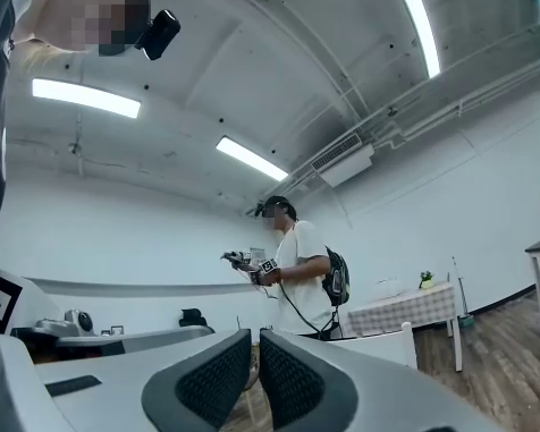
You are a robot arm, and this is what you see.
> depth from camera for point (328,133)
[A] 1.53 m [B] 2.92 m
B
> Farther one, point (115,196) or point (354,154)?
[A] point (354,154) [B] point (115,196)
A
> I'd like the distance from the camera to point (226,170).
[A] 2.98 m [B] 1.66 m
A
